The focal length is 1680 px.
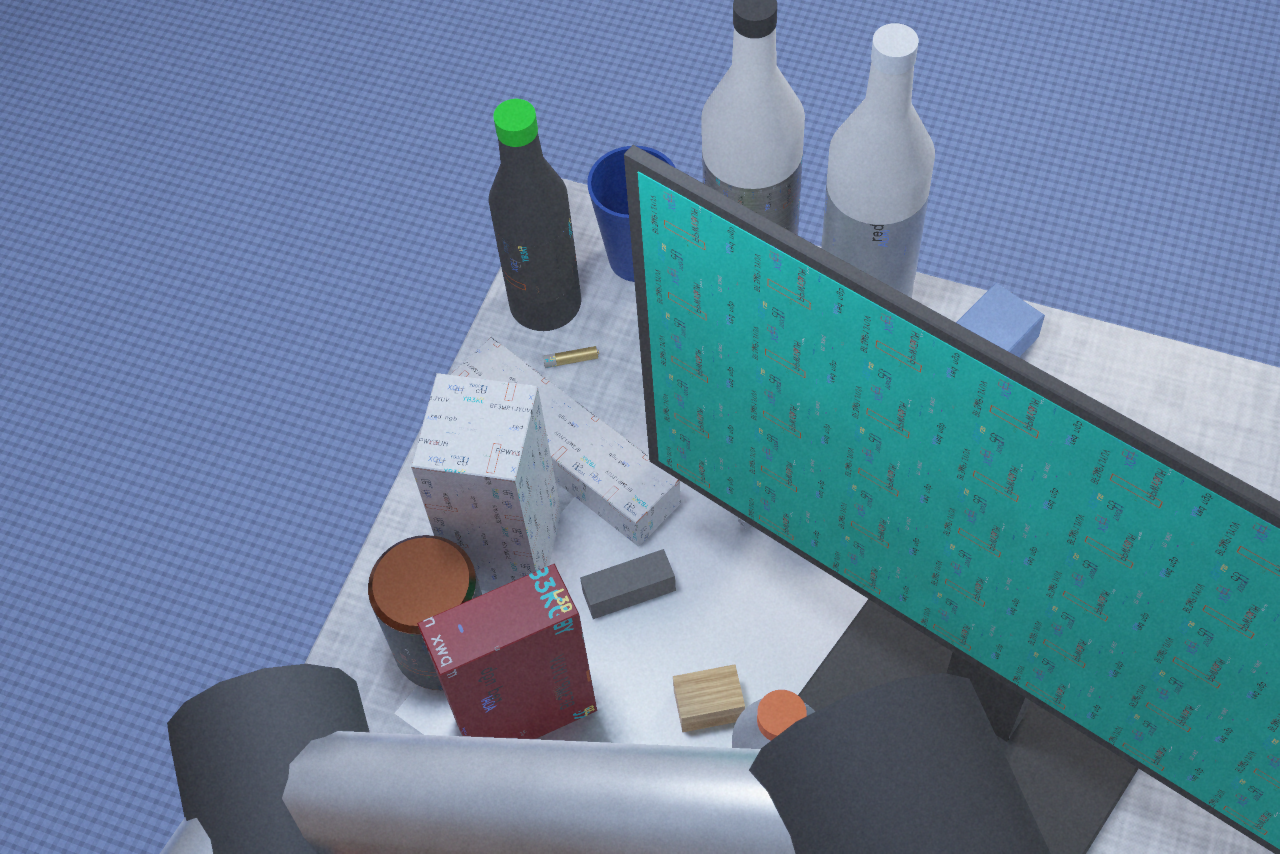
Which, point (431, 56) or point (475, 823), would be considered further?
point (431, 56)

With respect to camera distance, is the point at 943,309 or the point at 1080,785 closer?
the point at 1080,785

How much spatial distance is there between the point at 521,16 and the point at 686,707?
65.56 inches

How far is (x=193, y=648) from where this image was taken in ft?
6.853

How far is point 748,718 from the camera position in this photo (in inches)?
41.84

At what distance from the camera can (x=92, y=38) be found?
103.14 inches

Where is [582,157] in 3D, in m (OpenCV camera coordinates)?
(-0.084, -0.393, 2.455)

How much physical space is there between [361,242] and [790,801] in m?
1.854

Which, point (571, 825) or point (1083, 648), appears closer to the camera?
point (571, 825)

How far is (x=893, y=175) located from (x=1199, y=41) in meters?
1.532

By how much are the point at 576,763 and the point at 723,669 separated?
0.477m

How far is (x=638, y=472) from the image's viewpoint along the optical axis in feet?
4.126

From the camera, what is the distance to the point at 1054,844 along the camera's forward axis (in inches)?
44.62

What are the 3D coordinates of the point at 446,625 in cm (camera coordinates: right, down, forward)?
(-12.2, 12.5, 105.9)

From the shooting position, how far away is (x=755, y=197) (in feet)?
4.128

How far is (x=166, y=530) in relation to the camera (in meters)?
2.174

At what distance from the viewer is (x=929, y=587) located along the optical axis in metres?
1.042
